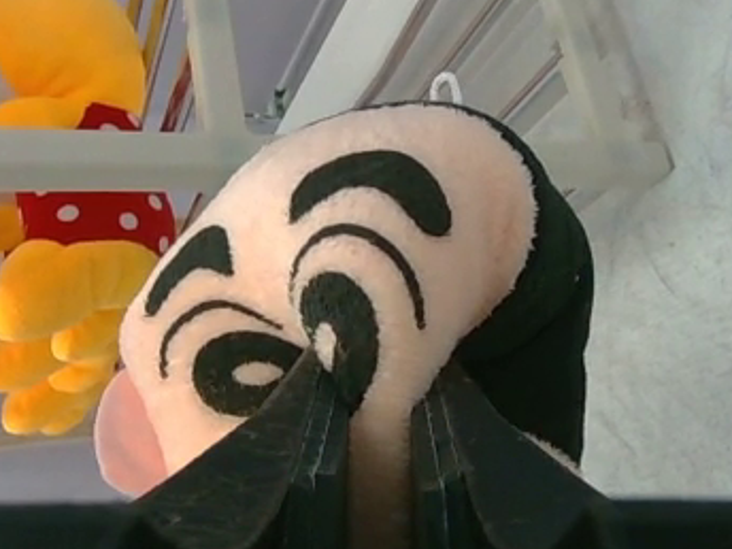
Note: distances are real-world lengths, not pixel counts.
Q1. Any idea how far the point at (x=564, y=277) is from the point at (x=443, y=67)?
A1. In the real scene, the point at (x=564, y=277) and the point at (x=443, y=67) are separated by 34.7 cm, point to point.

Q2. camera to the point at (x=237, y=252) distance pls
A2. Judging by eye, the point at (x=237, y=252) is 14.8 cm from the camera.

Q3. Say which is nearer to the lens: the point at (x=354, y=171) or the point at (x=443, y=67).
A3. Checking the point at (x=354, y=171) against the point at (x=443, y=67), the one with less depth is the point at (x=354, y=171).

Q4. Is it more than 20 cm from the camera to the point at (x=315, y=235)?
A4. No.

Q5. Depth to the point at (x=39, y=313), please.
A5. Along the camera's viewing axis, the point at (x=39, y=313) is 33.0 cm out.

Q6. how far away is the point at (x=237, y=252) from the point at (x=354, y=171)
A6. The point at (x=354, y=171) and the point at (x=237, y=252) are 2.8 cm apart.

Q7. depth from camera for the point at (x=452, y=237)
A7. The camera's distance to the point at (x=452, y=237) comes out to 12.9 cm.

